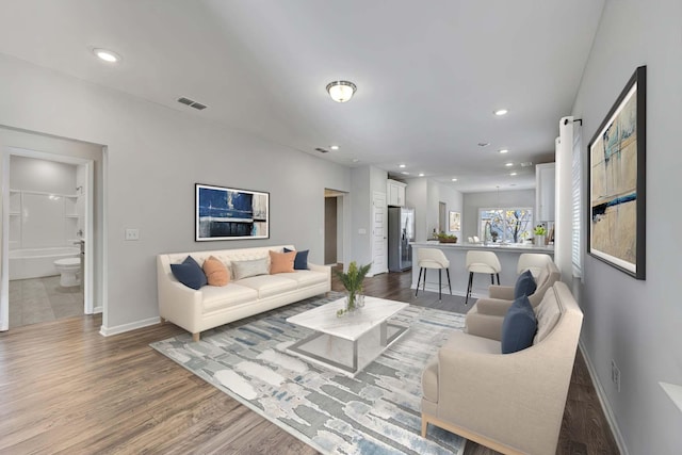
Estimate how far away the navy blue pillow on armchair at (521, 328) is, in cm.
152.1
